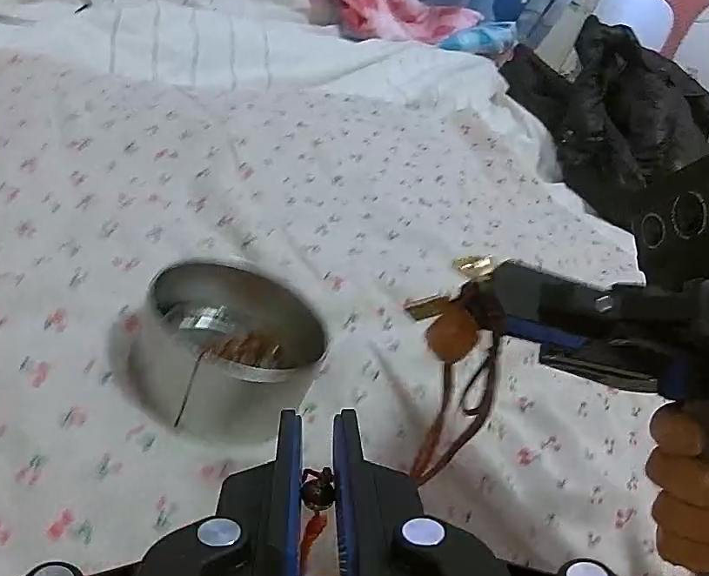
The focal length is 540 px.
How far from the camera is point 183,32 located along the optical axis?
61.4 centimetres

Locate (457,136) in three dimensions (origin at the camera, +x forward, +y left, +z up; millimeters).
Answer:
(832, -168, 243)

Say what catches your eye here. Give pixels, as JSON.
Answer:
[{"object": "necklace", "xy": [457, 326]}, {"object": "red beaded cord", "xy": [317, 496]}]

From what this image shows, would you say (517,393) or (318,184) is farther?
(318,184)

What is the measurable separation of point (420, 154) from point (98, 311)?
0.496 metres

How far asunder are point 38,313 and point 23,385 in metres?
0.051

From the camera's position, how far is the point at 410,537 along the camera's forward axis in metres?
0.078

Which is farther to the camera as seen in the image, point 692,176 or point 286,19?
point 286,19

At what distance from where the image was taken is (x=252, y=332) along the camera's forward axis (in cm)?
31.4

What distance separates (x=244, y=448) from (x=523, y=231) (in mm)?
495

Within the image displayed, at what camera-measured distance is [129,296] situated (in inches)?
11.72

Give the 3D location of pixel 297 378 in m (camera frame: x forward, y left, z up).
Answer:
(0.250, 0.027, -0.043)

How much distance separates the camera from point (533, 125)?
0.984m

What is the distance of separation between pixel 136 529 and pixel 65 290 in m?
0.149

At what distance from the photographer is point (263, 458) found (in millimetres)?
256

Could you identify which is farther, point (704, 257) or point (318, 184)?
point (318, 184)

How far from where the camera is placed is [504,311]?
0.535 ft

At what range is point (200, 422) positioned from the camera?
24.5 centimetres
